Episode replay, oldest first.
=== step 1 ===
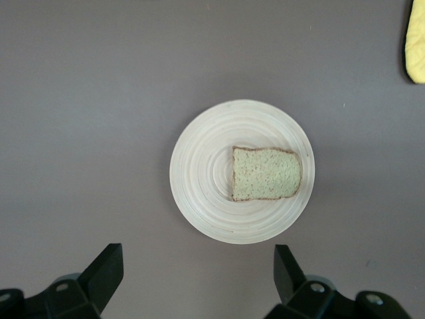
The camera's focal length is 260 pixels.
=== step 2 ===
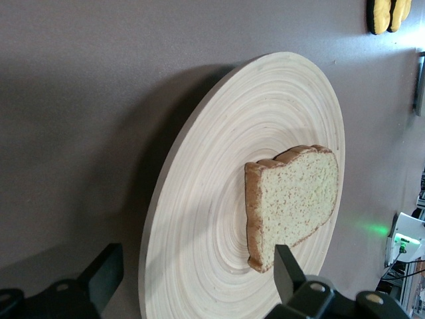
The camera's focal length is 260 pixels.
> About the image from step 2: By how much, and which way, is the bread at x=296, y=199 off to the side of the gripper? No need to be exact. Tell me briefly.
Should be 100 mm to the right.
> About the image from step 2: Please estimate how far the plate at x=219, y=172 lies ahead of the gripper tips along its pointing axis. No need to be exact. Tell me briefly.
55 mm forward.
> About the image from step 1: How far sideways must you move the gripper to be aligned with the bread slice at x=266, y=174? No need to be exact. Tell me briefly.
Estimate: 118 mm to the right.
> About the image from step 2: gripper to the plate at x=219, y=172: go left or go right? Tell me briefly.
Right, that's it.
